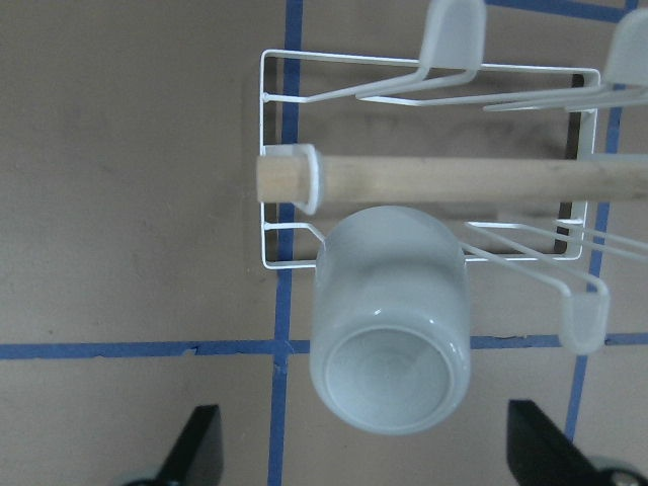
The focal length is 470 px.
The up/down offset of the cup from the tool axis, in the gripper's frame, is 24 millimeters up.
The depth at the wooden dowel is 130 millimeters.
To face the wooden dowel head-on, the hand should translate 4 millimeters left and 78 millimeters up.
